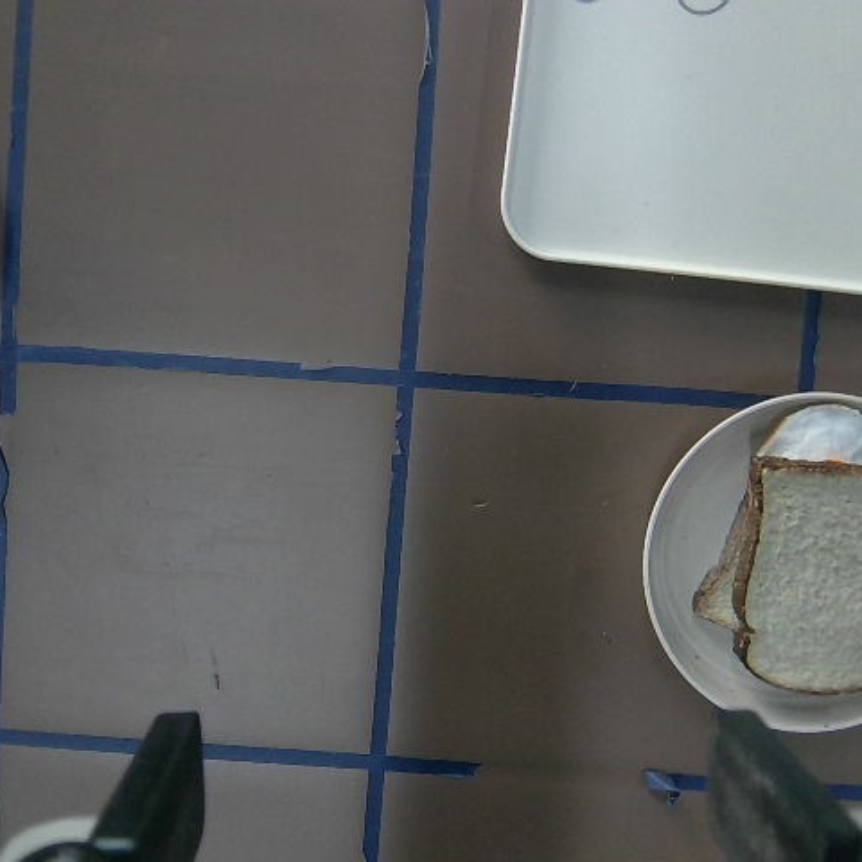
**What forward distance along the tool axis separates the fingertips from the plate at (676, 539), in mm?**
339

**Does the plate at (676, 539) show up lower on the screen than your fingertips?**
no

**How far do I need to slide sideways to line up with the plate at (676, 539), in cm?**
right 16.4

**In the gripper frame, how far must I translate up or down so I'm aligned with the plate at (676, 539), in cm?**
down 4.3

